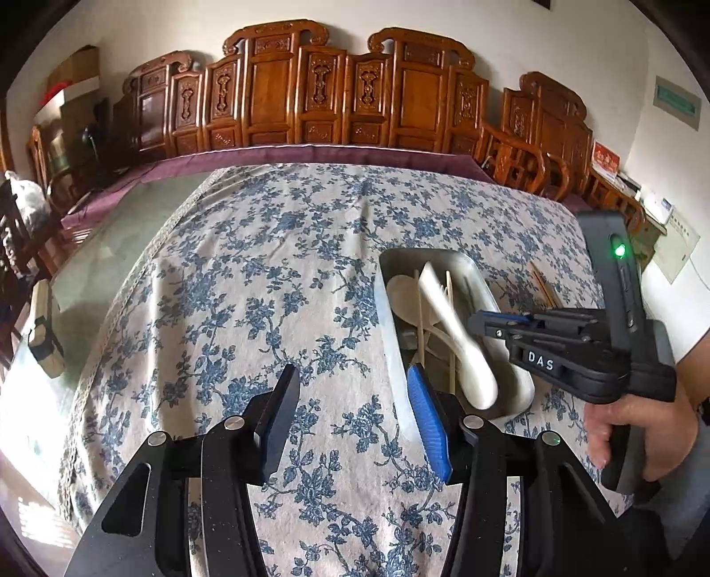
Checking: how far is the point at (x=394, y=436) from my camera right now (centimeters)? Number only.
22.1
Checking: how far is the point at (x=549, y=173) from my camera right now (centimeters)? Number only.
66.2
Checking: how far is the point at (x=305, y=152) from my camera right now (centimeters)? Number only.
99.1
